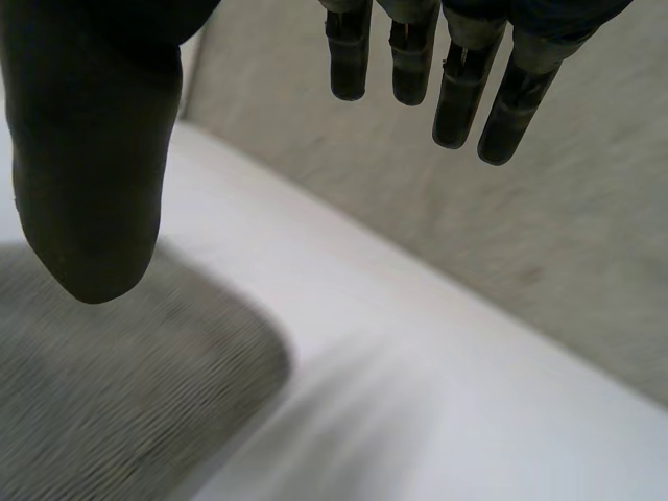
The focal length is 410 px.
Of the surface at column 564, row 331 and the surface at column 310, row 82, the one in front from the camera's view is the surface at column 564, row 331.
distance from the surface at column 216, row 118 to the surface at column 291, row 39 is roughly 0.239m
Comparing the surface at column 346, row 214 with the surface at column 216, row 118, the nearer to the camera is the surface at column 346, row 214.
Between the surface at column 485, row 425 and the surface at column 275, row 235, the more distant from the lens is the surface at column 275, row 235.
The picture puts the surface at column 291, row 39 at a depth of 0.751m.
